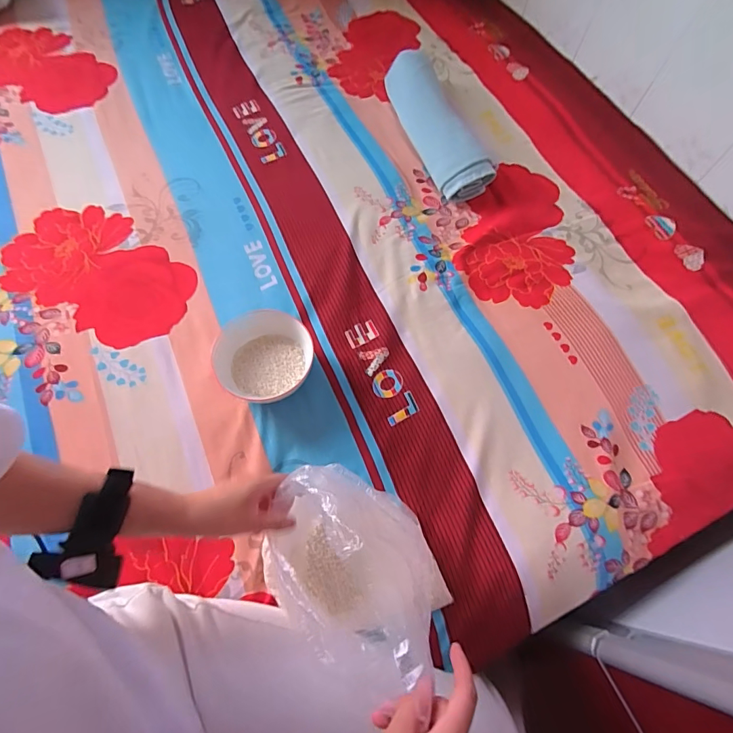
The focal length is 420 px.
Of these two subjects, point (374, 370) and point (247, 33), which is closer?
point (374, 370)

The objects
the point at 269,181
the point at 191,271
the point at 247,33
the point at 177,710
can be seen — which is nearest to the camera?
the point at 177,710

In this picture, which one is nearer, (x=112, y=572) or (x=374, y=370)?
(x=112, y=572)

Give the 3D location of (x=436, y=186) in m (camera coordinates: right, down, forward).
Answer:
(0.136, -0.350, 0.813)

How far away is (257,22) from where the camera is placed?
3.236ft

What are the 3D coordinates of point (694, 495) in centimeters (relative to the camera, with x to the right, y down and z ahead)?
(47.0, 18.5, 60.0)

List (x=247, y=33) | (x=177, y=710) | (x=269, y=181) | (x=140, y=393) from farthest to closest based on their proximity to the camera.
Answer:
1. (x=247, y=33)
2. (x=269, y=181)
3. (x=140, y=393)
4. (x=177, y=710)

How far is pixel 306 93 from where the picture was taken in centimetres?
89.9

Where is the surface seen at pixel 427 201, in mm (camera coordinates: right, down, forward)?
(120, -324, 821)

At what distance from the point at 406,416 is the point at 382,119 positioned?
0.672 metres

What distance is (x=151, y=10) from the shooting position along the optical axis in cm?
102.0

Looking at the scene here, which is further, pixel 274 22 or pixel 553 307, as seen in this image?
pixel 274 22

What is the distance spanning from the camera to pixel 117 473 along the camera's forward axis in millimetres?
389

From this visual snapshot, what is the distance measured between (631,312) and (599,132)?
444 mm

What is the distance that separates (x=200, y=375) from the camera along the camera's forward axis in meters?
0.636

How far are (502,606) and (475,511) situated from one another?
11.4cm

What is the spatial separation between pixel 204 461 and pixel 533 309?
577 mm

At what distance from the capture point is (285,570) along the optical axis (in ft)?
1.363

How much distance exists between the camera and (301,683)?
38.2 cm

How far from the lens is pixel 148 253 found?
73.3 centimetres

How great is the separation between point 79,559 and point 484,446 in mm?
486

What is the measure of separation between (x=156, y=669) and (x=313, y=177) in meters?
0.773

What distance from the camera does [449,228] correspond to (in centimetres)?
78.2
